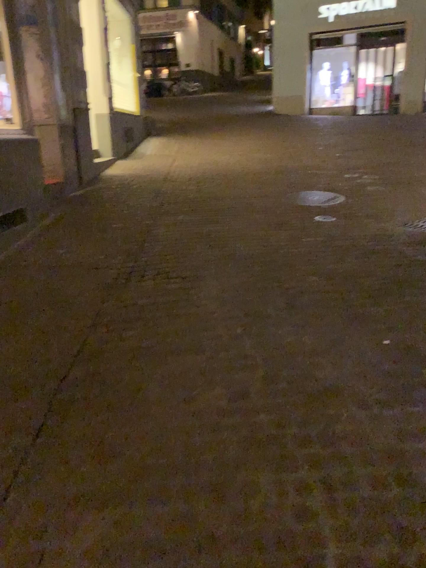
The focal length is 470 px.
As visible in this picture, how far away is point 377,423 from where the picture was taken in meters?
1.96

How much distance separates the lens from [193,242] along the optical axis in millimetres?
4199

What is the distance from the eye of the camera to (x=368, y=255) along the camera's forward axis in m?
3.76

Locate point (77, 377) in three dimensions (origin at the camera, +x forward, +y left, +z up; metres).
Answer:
(2.33, 0.67, -0.49)

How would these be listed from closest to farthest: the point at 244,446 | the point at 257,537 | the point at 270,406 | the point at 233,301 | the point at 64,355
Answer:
the point at 257,537
the point at 244,446
the point at 270,406
the point at 64,355
the point at 233,301

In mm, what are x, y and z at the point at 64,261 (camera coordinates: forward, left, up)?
(3791, 1195, 129)

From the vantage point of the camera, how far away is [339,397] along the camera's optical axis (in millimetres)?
2119

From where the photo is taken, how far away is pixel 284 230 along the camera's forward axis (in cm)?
441

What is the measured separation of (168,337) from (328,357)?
89 centimetres

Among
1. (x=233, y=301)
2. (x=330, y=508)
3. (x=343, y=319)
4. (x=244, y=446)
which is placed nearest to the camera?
(x=330, y=508)

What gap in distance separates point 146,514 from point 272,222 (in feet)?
11.5

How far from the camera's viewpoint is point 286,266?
3.58 m

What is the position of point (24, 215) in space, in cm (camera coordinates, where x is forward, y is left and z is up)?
(473, 189, 63)

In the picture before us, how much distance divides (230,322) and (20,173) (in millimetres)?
2903

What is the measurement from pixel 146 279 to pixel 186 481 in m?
1.95

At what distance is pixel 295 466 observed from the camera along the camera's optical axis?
5.70ft

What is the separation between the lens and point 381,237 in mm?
4145

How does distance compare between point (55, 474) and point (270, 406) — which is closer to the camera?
point (55, 474)

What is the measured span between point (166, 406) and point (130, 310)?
1.03 meters

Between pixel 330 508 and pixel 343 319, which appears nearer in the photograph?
pixel 330 508

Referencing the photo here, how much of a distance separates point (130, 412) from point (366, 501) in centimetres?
101

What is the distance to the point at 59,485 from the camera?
66.7 inches
